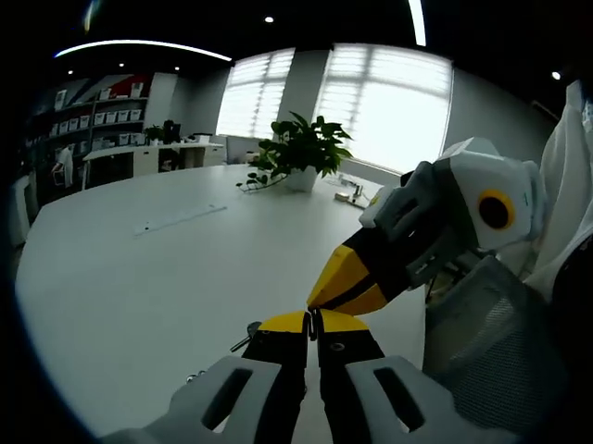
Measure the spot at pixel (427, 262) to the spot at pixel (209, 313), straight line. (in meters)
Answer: 0.26 m
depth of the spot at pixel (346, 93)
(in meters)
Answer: 2.15 m
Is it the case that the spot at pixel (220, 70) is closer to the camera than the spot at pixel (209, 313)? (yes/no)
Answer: no
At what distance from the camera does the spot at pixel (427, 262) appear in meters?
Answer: 0.12 m
